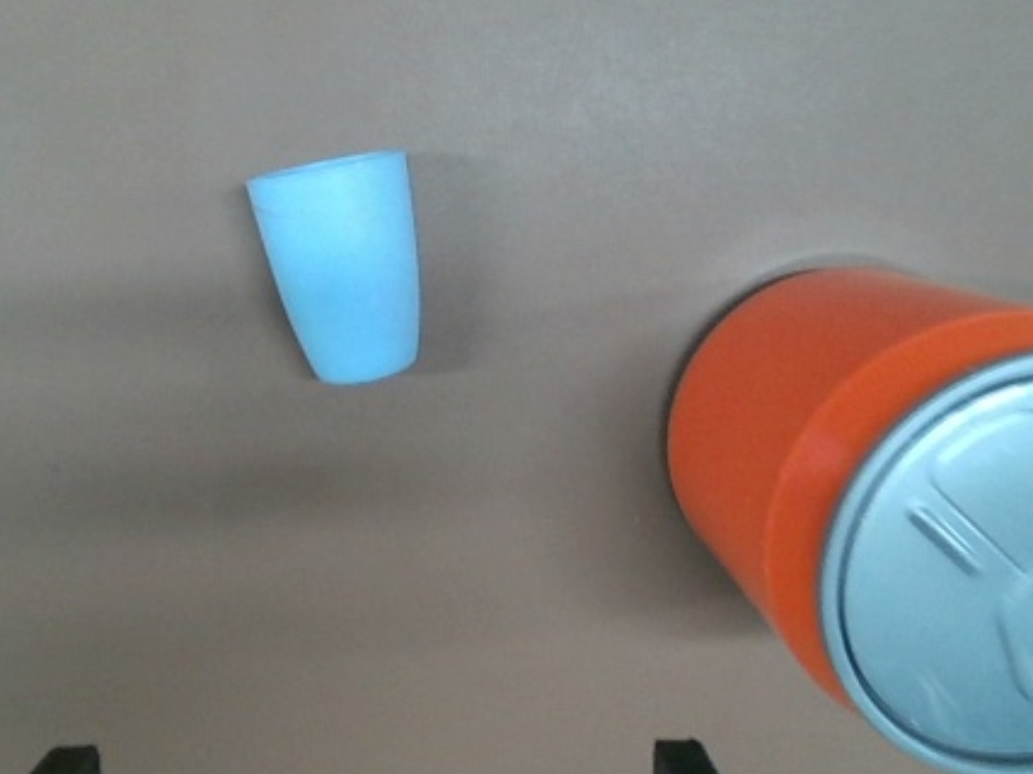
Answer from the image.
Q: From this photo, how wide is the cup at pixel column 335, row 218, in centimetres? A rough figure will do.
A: The estimated width of the cup at pixel column 335, row 218 is 7 centimetres.
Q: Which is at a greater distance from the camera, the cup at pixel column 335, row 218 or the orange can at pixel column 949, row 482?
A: Between the orange can at pixel column 949, row 482 and the cup at pixel column 335, row 218, the one that lies farther from the camera is the cup.
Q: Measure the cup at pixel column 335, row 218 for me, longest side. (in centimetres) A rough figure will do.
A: Physically, the cup at pixel column 335, row 218 is about 11 centimetres in length.
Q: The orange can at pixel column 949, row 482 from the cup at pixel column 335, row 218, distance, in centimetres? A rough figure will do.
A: Measured in 3D, the distance from the orange can at pixel column 949, row 482 to the cup at pixel column 335, row 218 is 27 centimetres.
